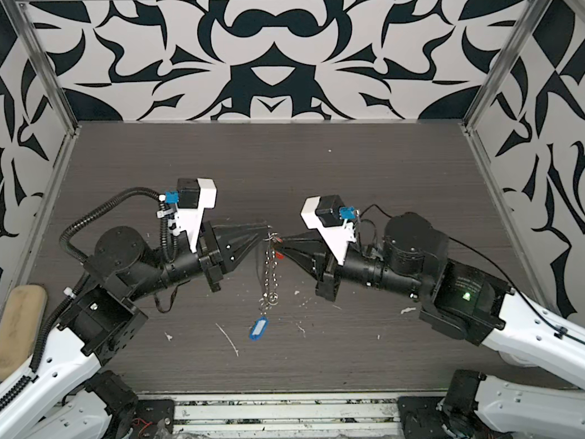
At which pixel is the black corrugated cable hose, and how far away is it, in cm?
(86, 218), 42.8 cm
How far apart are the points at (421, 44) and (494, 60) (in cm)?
21.2
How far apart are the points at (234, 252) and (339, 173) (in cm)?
60.2
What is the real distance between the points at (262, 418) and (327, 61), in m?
0.84
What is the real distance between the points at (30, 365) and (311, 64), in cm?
93.9
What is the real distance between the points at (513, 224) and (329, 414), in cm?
67.9
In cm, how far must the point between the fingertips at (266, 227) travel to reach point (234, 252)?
5.7
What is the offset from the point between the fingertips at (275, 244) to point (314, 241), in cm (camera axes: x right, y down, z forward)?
5.1, -1.2, -4.6
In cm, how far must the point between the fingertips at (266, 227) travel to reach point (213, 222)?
7.6
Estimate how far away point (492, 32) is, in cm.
105.6
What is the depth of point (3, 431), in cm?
43.6
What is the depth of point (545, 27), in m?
0.99
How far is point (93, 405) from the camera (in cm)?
63.4
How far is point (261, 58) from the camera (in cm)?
111.5
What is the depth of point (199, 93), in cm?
120.6
